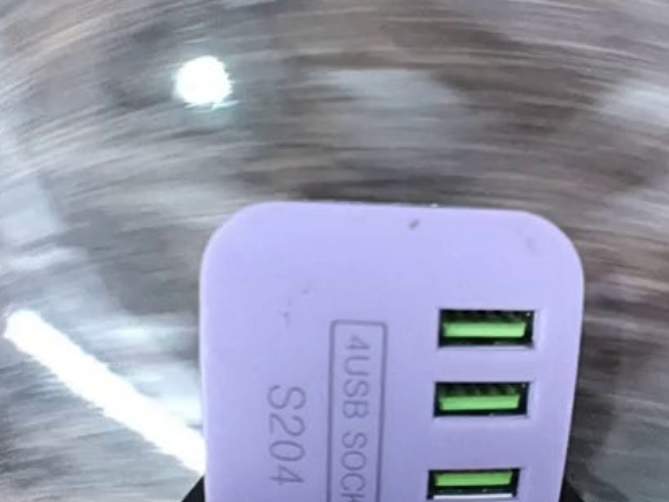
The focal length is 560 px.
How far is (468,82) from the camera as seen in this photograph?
0.10 meters

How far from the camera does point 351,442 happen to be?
0.232 feet

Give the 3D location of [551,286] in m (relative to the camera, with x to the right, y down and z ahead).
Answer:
(0.028, 0.005, 0.068)

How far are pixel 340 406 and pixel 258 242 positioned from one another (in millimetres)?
23

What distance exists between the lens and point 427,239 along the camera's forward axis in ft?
0.23

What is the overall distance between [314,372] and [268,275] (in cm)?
1.4

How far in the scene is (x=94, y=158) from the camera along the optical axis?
0.11 m

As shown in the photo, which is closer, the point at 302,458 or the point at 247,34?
the point at 302,458

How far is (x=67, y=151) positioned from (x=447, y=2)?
0.287 feet

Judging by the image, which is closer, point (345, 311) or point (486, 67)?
point (345, 311)

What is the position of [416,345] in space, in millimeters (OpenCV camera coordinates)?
(10, 12, 69)

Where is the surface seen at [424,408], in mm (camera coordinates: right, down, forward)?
(11, 21, 70)

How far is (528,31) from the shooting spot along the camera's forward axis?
0.305ft

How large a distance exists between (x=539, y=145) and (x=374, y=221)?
43 millimetres

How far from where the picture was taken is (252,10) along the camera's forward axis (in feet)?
0.34

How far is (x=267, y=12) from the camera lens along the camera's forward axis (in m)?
0.10

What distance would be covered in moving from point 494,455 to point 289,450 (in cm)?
2.7

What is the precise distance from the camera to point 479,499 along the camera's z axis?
0.230 feet

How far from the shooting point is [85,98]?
0.11 meters

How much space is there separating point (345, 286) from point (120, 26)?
0.272 feet

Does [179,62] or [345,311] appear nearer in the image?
[345,311]

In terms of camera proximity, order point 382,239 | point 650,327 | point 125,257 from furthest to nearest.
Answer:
point 125,257 → point 650,327 → point 382,239

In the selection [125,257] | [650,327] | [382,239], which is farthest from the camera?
[125,257]
